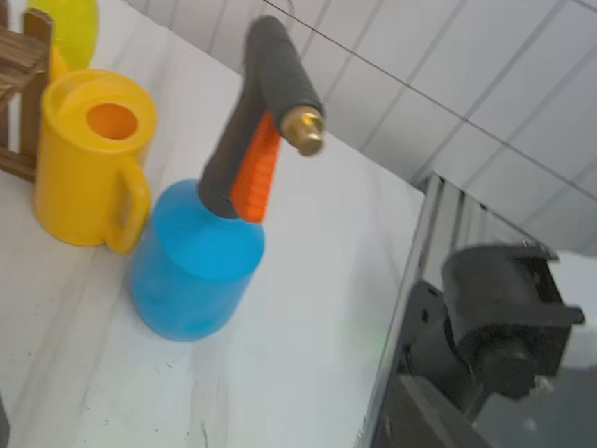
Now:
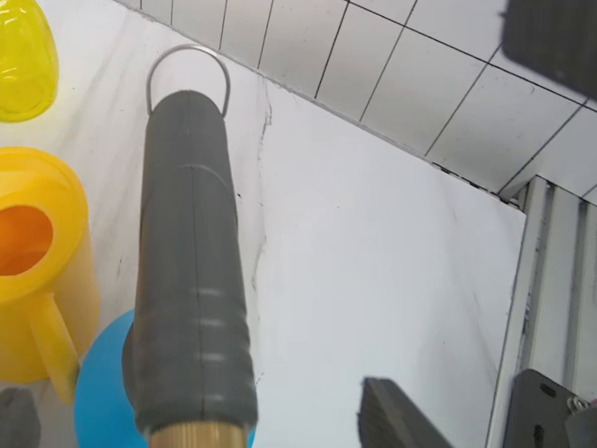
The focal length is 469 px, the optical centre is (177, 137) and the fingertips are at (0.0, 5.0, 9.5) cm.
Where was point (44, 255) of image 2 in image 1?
[133, 135]
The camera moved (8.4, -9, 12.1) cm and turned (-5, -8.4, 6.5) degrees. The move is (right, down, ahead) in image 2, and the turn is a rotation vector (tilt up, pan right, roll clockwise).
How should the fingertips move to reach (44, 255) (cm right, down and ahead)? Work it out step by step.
Match in image 1: (133, 135)
Lens distortion: small
With the camera's turn undone = (133, 135) rotated by (5, 8.4, -6.5) degrees = (199, 95)
Shift in y = 95 − 255 = -160 px
Pixels from centre = 95 − 137 = -42 px
Depth = (focal length × move down − pixels from centre × move ahead) / shift = (469 × (-9) − (-42) × 12.1) / (-160) = (-4221 − (-508.2)) / (-160) = -3712.8 / (-160) = 23.2 cm
Right of the camera ≈ -6.6 cm
Down from the camera ≈ 5.5 cm
From the fingertips = (right, down, depth) − fingertips = (-6.6, 5.5, 23.2) − (0.0, 5.0, 9.5) = (-6.6, 0.5, 13.7) cm
Between the fingers? no
